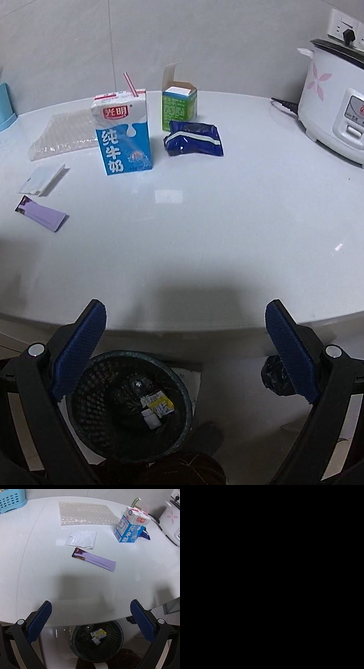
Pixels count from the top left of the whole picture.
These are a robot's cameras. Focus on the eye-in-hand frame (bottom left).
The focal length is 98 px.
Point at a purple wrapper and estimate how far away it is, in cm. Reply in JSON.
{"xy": [93, 559], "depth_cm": 22.1}
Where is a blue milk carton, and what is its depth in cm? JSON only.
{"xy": [131, 529], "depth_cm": 22.4}
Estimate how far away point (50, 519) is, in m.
0.267
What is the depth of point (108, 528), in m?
0.295
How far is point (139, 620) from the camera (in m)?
0.079
